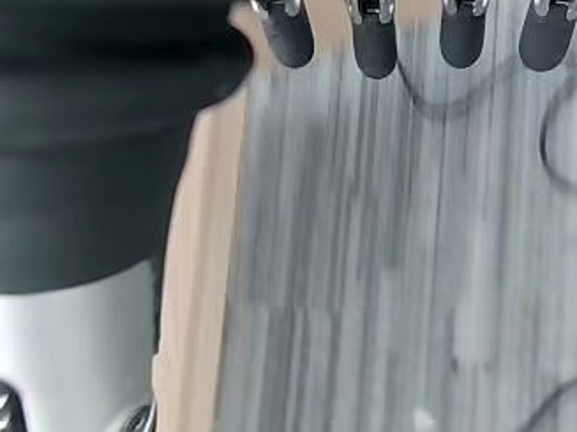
What distance is point (x=106, y=341) from the camera at? -> 61 mm
What distance is point (x=392, y=182) from the camera at? -> 736 mm
What distance is point (x=528, y=191) from the camera at? -> 630 mm
What distance is point (x=482, y=311) from the camera at? -> 647 mm
What distance is point (x=389, y=50) from the camera at? -> 168 mm
What distance is point (x=18, y=80) from the camera at? -> 43 mm
